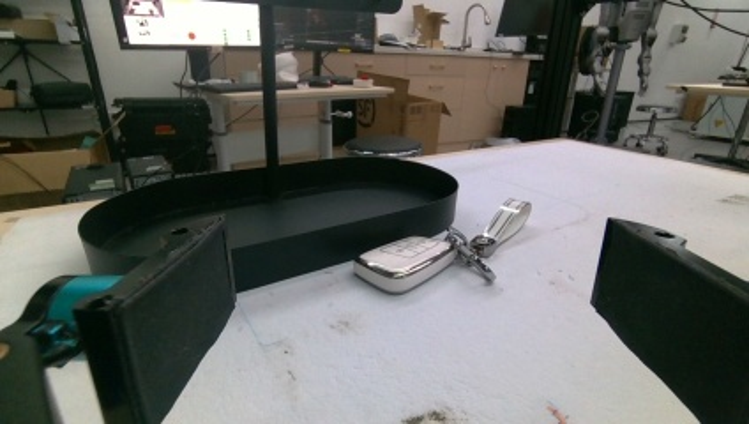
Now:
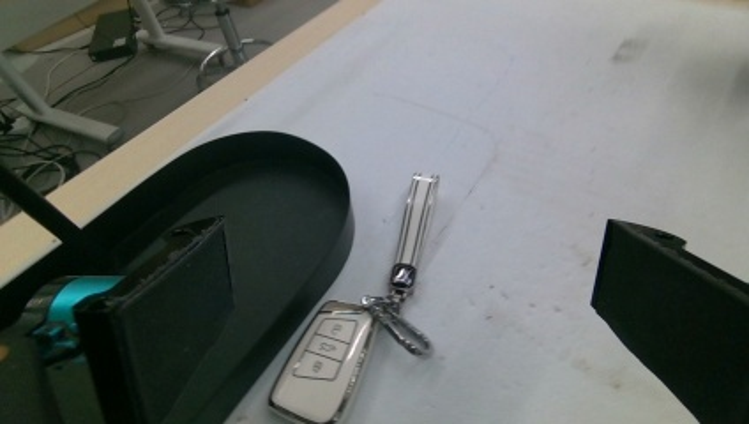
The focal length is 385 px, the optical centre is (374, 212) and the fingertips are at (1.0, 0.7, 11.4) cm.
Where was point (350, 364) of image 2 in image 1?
[426, 256]
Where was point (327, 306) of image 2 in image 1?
[418, 235]
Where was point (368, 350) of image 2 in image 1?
[442, 258]
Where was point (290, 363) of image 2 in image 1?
[379, 246]
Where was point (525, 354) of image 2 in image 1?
[579, 307]
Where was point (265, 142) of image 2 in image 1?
[401, 169]
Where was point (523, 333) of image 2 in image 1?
[581, 297]
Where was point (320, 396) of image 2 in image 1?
[396, 262]
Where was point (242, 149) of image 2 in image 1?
[382, 174]
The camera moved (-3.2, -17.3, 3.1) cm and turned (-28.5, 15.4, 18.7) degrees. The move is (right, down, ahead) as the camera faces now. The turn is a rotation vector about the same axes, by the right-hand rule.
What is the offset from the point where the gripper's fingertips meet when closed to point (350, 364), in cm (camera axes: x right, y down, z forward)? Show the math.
Match in image 1: (426, 256)
Lens distortion: small
Without the rotation = (426, 256) rotated by (28.5, -15.4, -18.7) degrees = (300, 56)
Parallax in y = 56 - 364 = -308 px
Pixels from centre = 56 - 212 = -156 px
Depth = (focal length × move down - pixels from centre × move ahead) / parallax = (385 × (-17.3) - (-156) × 3.1) / (-308) = (-6660.5 - (-483.6)) / (-308) = -6176.9 / (-308) = 20.1 cm
Right of the camera = (x - centre x) × depth / focal length = (350 - 374) × 20.1 / 385 = -1.3 cm
Down from the camera = (y - centre y) × depth / focal length = (364 - 212) × 20.1 / 385 = 7.9 cm
Offset = (right, down, depth) - fingertips = (-1.3, 7.9, 20.1) - (1.0, 0.7, 11.4) = (-2.3, 7.2, 8.7) cm
Would the fingertips close on that exact spot? no
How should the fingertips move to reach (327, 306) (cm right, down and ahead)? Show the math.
Match in image 1: (418, 235)
Lens distortion: small
Without the rotation = (418, 235) rotated by (28.5, -15.4, -18.7) degrees = (284, 34)
Parallax in y = 34 - 306 = -272 px
Pixels from centre = 34 - 212 = -178 px
Depth = (focal length × move down - pixels from centre × move ahead) / parallax = (385 × (-17.3) - (-178) × 3.1) / (-272) = (-6660.5 - (-551.8)) / (-272) = -6108.7 / (-272) = 22.5 cm
Right of the camera = (x - centre x) × depth / focal length = (327 - 374) × 22.5 / 385 = -2.7 cm
Down from the camera = (y - centre y) × depth / focal length = (306 - 212) × 22.5 / 385 = 5.5 cm
Offset = (right, down, depth) - fingertips = (-2.7, 5.5, 22.5) - (1.0, 0.7, 11.4) = (-3.7, 4.8, 11.1) cm
Would the fingertips close on that exact spot? no
